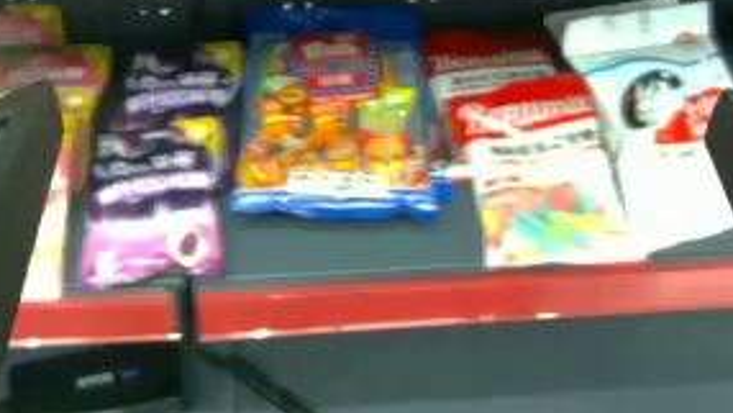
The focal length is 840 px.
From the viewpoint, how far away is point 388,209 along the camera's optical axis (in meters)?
0.66

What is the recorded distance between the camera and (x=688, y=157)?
69.3 centimetres

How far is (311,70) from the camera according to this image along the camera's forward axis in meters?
0.72

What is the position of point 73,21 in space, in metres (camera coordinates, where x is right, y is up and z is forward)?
(-0.275, 0.173, 0.771)

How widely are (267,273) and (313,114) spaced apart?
142 millimetres

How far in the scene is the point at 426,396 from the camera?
101.5cm

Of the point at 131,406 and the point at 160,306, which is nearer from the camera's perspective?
the point at 160,306

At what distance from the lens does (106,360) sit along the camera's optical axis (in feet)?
3.16

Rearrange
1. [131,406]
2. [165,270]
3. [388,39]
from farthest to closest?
[131,406]
[388,39]
[165,270]

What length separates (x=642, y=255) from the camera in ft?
2.20

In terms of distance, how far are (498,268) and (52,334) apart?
0.34m

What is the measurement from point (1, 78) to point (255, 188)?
0.27 m

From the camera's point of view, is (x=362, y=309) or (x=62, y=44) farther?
(x=62, y=44)

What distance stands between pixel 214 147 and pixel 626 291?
34.8cm

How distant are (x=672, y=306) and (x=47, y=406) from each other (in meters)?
0.65

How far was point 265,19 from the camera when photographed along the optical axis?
766 millimetres

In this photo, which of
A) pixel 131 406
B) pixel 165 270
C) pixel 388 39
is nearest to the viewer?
pixel 165 270

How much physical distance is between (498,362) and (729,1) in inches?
19.05

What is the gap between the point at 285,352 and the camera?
3.371 ft

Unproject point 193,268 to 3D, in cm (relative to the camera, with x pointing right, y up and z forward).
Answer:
(-13.0, -4.5, 63.0)

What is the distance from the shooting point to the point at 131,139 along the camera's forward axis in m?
0.70

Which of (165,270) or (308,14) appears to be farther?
(308,14)

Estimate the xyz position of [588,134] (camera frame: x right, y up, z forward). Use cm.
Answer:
(17.6, 5.8, 68.2)
